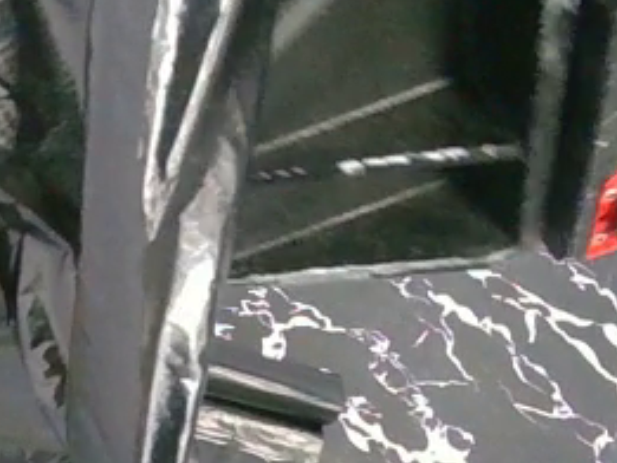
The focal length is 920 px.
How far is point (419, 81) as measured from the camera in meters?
0.136

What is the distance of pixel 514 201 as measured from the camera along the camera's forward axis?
14.1 cm

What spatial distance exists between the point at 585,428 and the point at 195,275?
548 mm

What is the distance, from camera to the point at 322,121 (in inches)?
5.30

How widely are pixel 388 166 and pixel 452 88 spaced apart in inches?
0.53

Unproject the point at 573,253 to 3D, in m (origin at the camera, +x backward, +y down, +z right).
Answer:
(-0.145, 0.004, 0.038)

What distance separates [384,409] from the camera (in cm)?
54.1

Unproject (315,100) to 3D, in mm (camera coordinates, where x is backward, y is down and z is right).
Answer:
(-131, -18, 0)

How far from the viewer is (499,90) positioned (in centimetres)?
13.2

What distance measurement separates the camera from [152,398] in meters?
0.089

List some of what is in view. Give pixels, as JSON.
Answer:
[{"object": "bag", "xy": [50, 159]}]

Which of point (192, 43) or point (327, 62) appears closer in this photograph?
point (192, 43)

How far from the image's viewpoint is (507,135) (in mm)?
134

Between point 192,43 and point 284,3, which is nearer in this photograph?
point 192,43

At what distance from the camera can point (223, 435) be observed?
1.610 feet

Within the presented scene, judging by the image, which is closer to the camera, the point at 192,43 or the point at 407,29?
the point at 192,43

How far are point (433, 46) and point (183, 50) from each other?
0.052m
